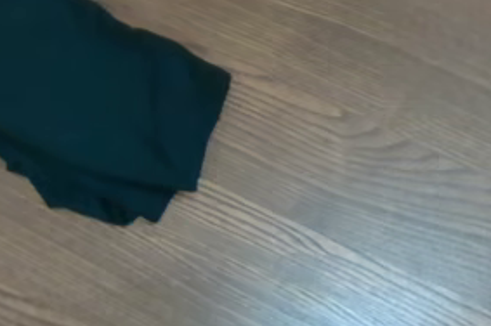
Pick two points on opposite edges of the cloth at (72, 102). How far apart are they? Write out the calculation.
Actual span ≈ 16.4 cm
Edges: (32, 183), (114, 19)
Span in pixels = √((114 − 32)² + (183 − 19)²) = 183 px
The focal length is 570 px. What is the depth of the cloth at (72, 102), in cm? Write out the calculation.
Depth = focal length × actual span / span in pixels = 570 × 16.4 / 183 = 51.1 cm
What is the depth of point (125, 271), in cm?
49.9
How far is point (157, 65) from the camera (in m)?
0.498
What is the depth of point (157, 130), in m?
0.482
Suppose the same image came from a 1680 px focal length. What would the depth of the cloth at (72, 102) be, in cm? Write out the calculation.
Depth = focal length × actual span / span in pixels = 1680 × 16.4 / 183 = 150.6 cm
